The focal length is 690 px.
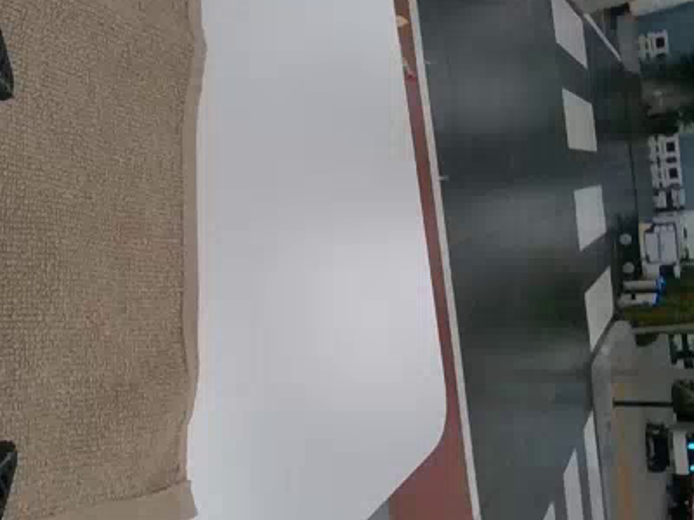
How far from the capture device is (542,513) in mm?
4294

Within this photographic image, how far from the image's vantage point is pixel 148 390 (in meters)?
0.26

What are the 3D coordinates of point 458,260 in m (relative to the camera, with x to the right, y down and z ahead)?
(0.522, 0.005, 3.303)

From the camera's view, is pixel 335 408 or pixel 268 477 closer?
pixel 268 477

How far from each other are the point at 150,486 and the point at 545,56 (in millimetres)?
5938

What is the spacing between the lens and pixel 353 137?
451 millimetres

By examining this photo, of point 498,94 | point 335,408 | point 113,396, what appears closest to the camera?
point 113,396

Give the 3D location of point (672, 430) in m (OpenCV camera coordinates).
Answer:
(3.929, 2.086, 8.612)

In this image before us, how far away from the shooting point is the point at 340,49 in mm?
446

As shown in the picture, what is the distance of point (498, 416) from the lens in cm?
366.8

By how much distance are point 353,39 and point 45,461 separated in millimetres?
346

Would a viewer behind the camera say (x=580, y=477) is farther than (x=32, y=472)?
Yes

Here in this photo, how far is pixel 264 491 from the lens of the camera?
32.7 cm

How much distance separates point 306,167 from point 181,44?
0.397 ft

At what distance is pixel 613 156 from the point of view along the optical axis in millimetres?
9057

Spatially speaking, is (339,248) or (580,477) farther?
(580,477)

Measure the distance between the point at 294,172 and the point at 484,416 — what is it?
325.9 centimetres

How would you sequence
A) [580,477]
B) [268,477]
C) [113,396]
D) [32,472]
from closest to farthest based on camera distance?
[32,472] → [113,396] → [268,477] → [580,477]

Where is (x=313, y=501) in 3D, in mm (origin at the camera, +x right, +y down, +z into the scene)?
(-19, 130, 365)

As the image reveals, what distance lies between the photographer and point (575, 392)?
5577mm

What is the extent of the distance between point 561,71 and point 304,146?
6.40m

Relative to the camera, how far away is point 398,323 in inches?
19.15

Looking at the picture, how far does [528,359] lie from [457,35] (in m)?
2.00
